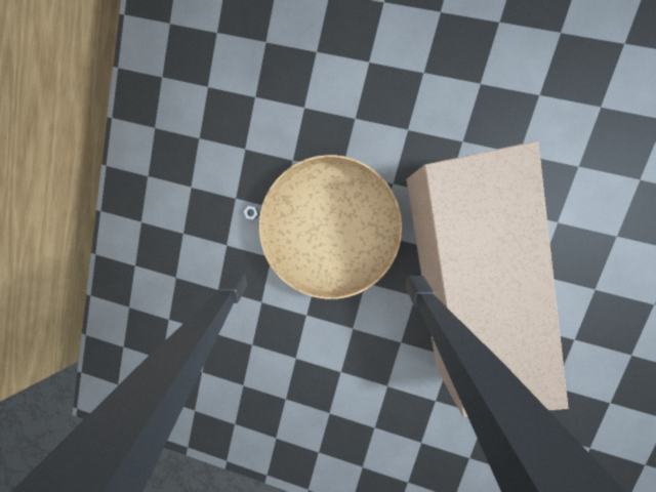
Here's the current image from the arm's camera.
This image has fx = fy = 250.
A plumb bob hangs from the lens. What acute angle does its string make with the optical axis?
9 degrees
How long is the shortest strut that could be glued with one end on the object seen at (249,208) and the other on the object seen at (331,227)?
9 mm
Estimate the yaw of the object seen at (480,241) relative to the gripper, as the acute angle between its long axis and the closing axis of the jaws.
78 degrees
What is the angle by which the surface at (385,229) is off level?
0 degrees
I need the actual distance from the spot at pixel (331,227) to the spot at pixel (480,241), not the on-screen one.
132 mm
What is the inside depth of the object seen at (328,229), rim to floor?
20 mm
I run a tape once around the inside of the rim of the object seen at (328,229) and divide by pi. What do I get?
134 mm
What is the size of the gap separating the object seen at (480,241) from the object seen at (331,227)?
14 mm
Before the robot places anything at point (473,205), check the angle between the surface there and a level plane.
0 degrees
